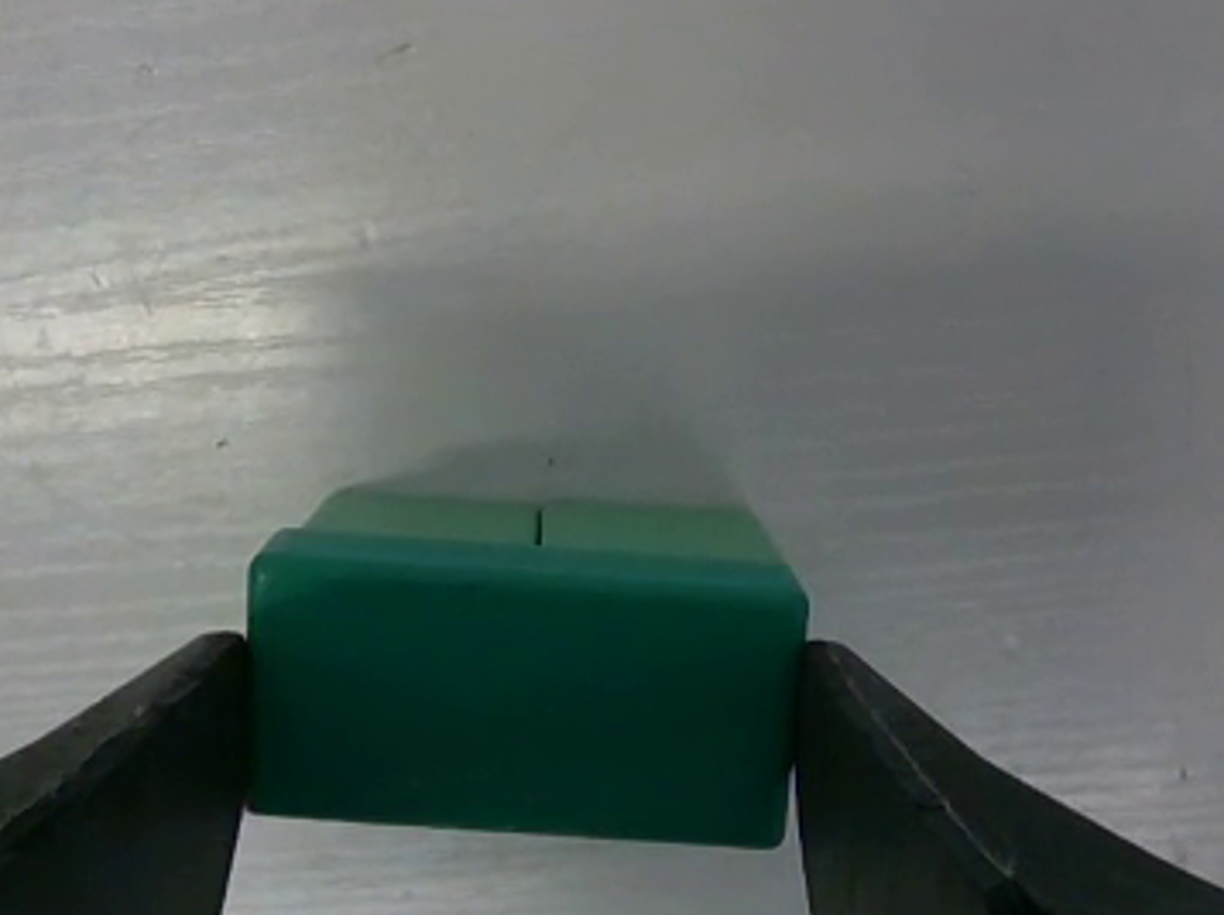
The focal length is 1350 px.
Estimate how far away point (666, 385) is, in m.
0.181
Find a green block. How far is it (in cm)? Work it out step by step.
Location: (461, 673)
Opposite edges: (254, 649), (794, 681)
Size in pixels = sqrt((794 - 254)^2 + (681 - 649)^2) = 541 px
Physical size: about 5.8 cm
Distance from the camera = focal length * physical size / size in pixels = 1350 * 5.8 / 541 = 14.5 cm
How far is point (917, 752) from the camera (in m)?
0.110
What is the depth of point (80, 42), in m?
0.171
